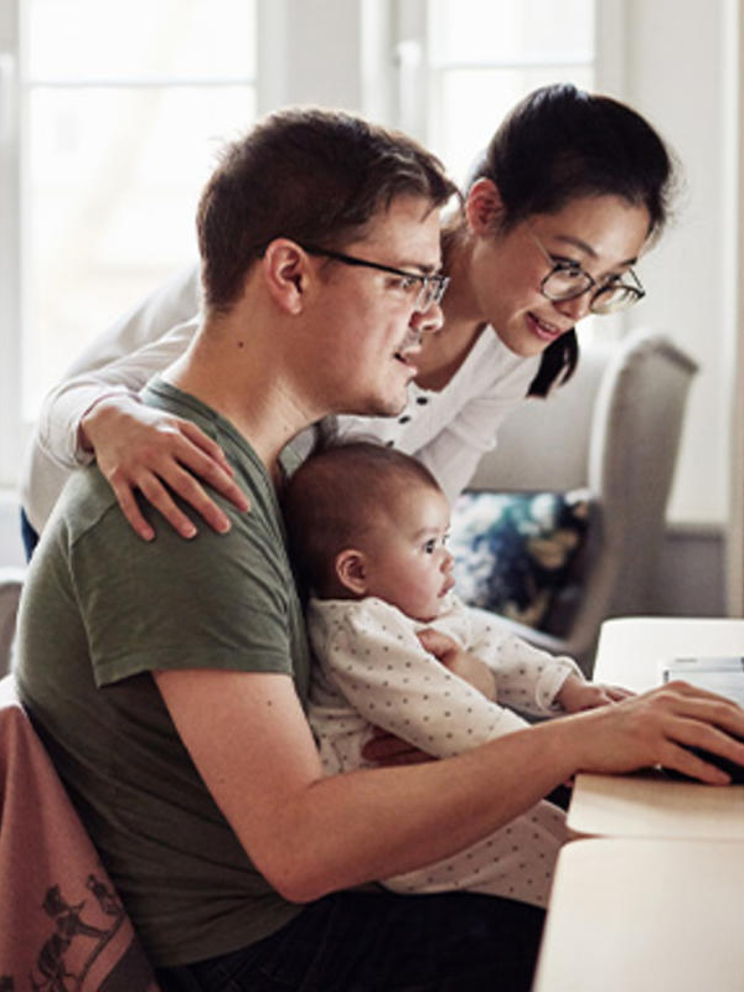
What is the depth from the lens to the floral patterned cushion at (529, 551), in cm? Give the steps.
Edges: (449, 540), (588, 539)
Real size parallel to the image plane ≈ 26.1 cm
Apparent size = sqrt((588 - 449)^2 + (540 - 539)^2) = 139 px
Focal length ≈ 1980 px
Distance = focal length * real size / apparent size = 1980 * 26.1 / 139 = 371.8 cm
